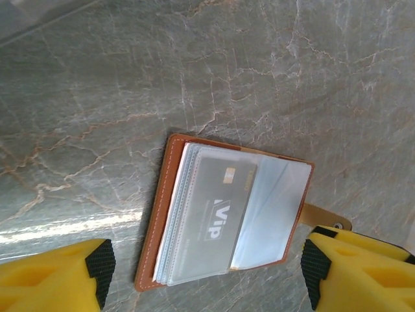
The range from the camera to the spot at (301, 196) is 23.7 cm.
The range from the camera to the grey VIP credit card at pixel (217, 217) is 17.8 cm.
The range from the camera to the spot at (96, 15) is 11.6 cm.
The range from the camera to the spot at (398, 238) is 49.9 cm.
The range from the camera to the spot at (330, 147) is 26.2 cm.
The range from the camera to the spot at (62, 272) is 6.6 cm.
